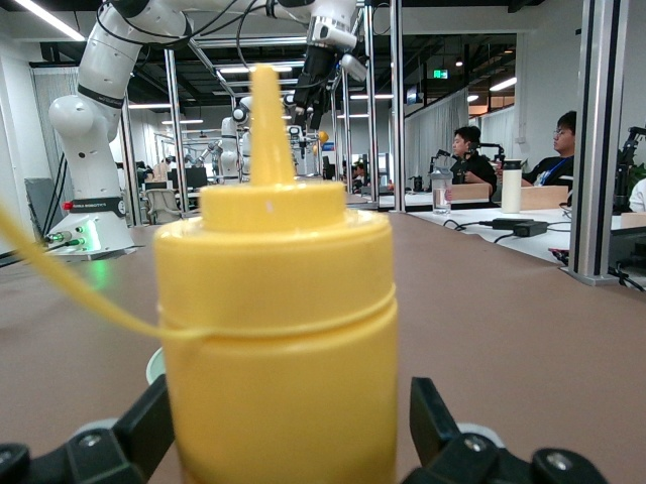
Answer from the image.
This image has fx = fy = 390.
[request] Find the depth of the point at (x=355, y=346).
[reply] 9.0 cm.
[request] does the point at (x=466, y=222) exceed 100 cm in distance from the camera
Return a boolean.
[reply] True
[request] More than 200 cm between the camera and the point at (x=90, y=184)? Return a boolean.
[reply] False
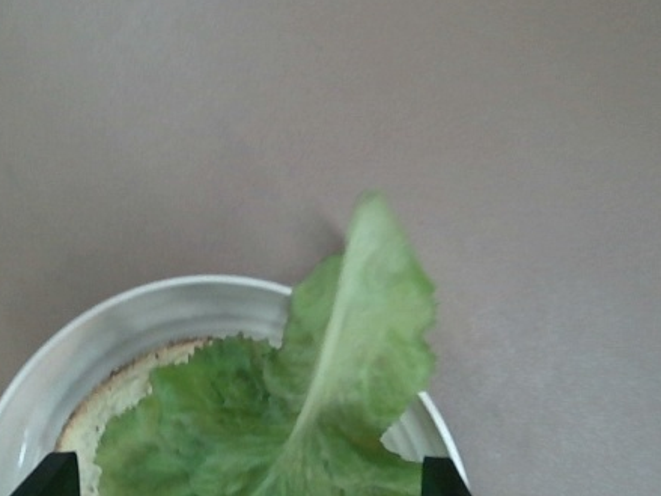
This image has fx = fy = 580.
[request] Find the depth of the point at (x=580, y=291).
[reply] 24.5 cm.
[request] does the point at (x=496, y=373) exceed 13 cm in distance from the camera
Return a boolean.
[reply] True
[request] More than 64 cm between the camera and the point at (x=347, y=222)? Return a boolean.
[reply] False
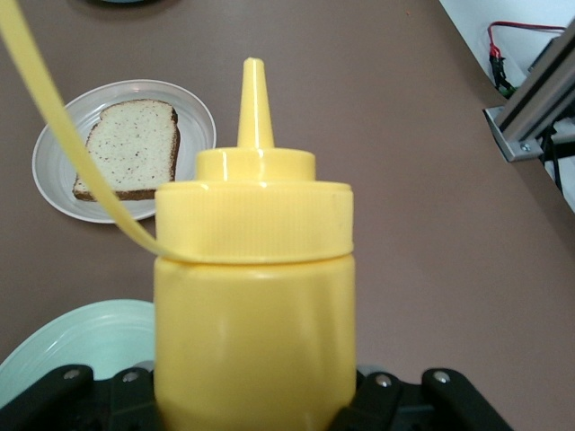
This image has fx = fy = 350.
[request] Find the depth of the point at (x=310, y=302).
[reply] 8.4 cm.
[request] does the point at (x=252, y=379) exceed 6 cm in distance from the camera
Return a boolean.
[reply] True
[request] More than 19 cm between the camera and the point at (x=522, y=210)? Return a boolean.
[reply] True
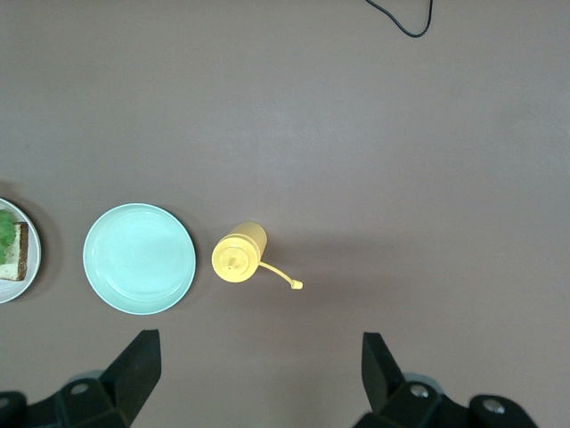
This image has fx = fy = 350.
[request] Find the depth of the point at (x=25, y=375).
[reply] 65.0 cm.
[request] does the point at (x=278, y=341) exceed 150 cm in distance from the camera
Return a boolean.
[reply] False
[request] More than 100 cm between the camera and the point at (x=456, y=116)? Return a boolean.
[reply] False
